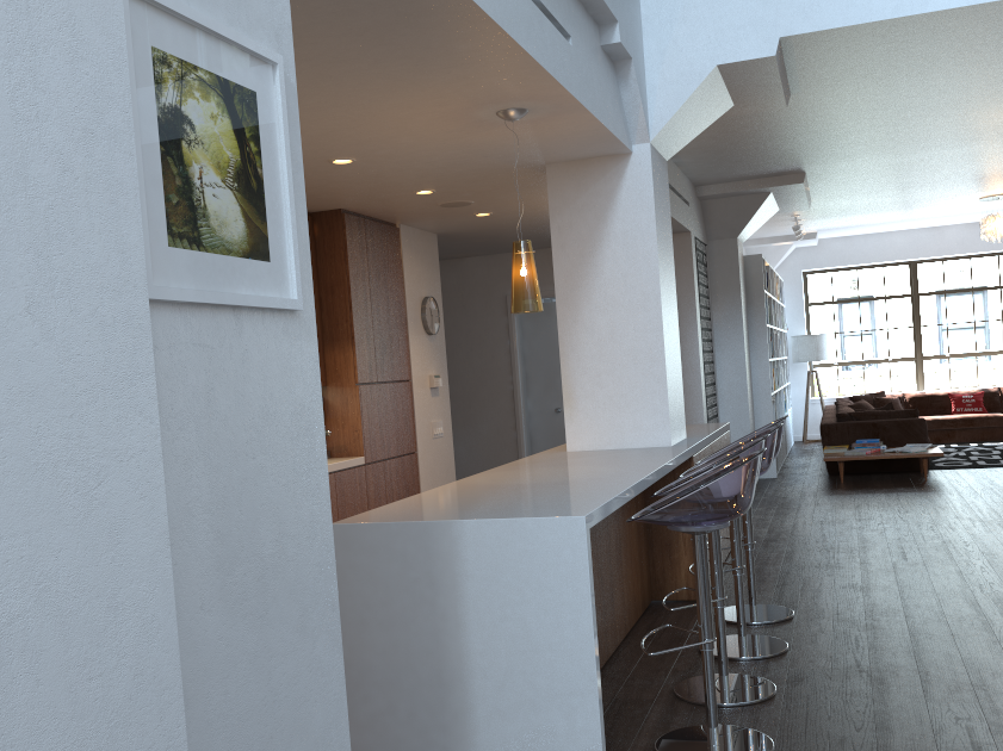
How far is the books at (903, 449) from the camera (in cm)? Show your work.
Edges: (884, 451), (928, 446)
True size ≈ 43.6 cm
Apparent size = √((928 - 884)² + (451 - 446)²) = 44 px
Focal length ≈ 1060 px
Distance = focal length · true size / apparent size = 1060 · 43.6 / 44 = 1050.4 cm
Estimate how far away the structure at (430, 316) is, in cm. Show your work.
Edges: (428, 296), (433, 335)
True size ≈ 30.8 cm
Apparent size = √((433 - 428)² + (335 - 296)²) = 39 px
Distance = focal length · true size / apparent size = 1060 · 30.8 / 39 = 837.1 cm
